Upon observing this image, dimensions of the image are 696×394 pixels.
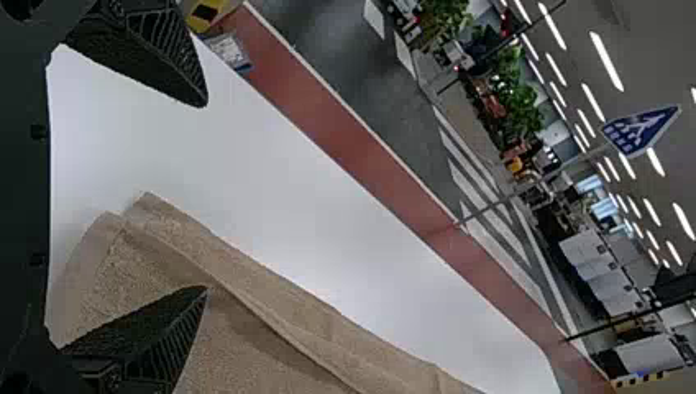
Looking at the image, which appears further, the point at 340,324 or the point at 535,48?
the point at 535,48

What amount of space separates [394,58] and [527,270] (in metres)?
4.067

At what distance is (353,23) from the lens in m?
5.115

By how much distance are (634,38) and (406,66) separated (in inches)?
131.05

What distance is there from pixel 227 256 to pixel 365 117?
10.377 feet

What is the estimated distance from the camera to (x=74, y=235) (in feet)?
0.765

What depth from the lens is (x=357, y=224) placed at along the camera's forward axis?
521 mm

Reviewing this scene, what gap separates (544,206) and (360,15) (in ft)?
18.254

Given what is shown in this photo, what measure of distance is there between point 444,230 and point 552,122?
5.648m

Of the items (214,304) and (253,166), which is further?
(253,166)

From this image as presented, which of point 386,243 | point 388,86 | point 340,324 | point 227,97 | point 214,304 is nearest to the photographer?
point 214,304

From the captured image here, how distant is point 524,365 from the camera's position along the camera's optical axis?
2.455ft

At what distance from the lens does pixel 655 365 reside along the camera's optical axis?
5477mm

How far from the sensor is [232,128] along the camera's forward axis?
41.6 centimetres

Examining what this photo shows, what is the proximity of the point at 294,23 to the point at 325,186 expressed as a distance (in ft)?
10.511

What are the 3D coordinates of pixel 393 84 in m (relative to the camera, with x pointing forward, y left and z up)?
(4.951, -0.626, 1.548)

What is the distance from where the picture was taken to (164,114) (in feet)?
1.140

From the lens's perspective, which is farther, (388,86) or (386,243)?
(388,86)

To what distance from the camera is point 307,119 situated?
244.0 centimetres

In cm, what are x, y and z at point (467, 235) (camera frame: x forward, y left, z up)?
(390.3, -130.5, -44.1)

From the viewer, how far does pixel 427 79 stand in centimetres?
721.9

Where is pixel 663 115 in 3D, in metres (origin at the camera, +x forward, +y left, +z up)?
(2.737, -2.456, 0.621)

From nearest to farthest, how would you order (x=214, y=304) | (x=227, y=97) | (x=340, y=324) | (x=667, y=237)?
(x=214, y=304) → (x=340, y=324) → (x=227, y=97) → (x=667, y=237)
